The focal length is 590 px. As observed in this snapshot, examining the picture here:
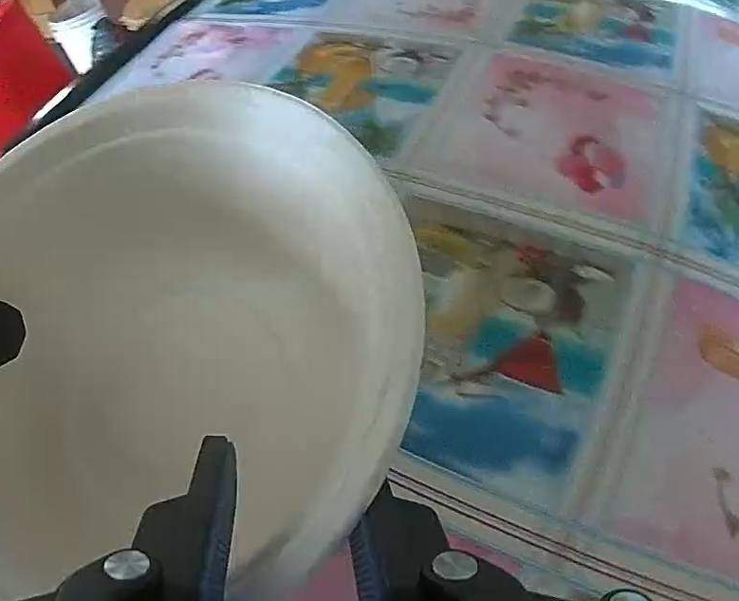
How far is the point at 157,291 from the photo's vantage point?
167 mm

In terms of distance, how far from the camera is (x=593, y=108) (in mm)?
327

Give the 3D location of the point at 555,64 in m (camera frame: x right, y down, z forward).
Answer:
(0.129, -0.156, 0.358)

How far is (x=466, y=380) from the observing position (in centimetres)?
23.8

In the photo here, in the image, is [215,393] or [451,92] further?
[451,92]

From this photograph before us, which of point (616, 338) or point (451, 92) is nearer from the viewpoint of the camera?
point (616, 338)

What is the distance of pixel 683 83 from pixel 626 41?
2.32 inches

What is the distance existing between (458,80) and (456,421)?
230mm

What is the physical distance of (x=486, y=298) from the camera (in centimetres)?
26.0

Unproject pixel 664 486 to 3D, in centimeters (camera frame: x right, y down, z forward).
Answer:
(11.6, 7.0, 19.8)

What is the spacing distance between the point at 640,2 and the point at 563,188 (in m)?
0.247

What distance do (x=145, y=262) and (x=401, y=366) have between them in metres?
0.098

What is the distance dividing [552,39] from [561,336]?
0.806 feet

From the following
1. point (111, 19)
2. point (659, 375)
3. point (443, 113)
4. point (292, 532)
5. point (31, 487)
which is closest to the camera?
point (292, 532)

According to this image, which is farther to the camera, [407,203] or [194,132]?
[407,203]

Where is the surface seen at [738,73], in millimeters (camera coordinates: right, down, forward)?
(269, -158, 335)

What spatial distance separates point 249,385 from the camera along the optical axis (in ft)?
0.495

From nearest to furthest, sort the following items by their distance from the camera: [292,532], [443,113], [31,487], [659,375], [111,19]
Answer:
[292,532]
[31,487]
[659,375]
[443,113]
[111,19]

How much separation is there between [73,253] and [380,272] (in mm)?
105

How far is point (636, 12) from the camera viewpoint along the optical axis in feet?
1.282

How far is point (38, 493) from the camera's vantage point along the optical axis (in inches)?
5.49

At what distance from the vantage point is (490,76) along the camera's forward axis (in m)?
0.357

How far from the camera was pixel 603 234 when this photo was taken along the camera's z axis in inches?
10.63
